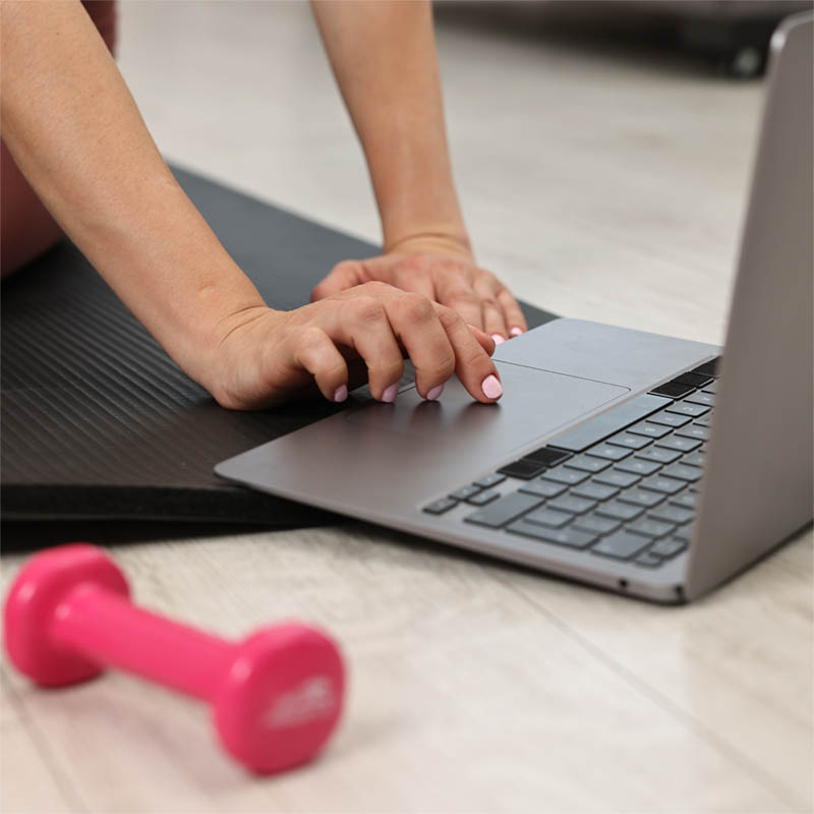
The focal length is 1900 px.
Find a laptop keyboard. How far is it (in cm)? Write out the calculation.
Position in the image: (608, 477)
Edge pixels: (431, 514), (708, 437)
Size in pixels = sqrt((708 - 431)^2 + (514 - 437)^2) = 288 px
Real size: about 12.3 cm
Distance = focal length * real size / size in pixels = 1900 * 12.3 / 288 = 81.1 cm
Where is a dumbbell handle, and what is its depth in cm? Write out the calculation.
Position in the image: (141, 641)
Edge pixels: (56, 608), (225, 674)
Size in pixels = sqrt((225 - 56)^2 + (674 - 608)^2) = 181 px
Real size: about 6.4 cm
Distance = focal length * real size / size in pixels = 1900 * 6.4 / 181 = 67.2 cm
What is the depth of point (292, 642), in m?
0.636
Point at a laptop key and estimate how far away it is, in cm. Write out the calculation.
Position in the image: (608, 422)
Edge pixels: (554, 446), (666, 399)
Size in pixels = sqrt((666 - 554)^2 + (446 - 399)^2) = 121 px
Real size: about 5.6 cm
Distance = focal length * real size / size in pixels = 1900 * 5.6 / 121 = 87.9 cm
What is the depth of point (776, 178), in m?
0.700
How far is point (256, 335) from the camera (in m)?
0.894
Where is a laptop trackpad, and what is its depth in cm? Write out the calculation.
Position in the image: (491, 421)
Edge pixels: (347, 419), (628, 391)
Size in pixels = sqrt((628 - 347)^2 + (419 - 391)^2) = 282 px
Real size: about 13.2 cm
Distance = focal length * real size / size in pixels = 1900 * 13.2 / 282 = 88.9 cm
